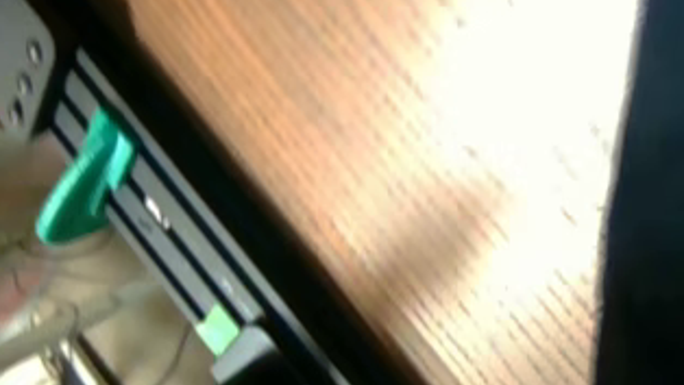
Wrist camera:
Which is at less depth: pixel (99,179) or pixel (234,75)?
pixel (234,75)
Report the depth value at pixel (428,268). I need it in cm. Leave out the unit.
23.7
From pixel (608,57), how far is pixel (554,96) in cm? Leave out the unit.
1.9
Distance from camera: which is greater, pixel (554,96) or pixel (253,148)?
pixel (253,148)
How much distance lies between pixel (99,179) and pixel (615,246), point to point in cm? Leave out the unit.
21.7
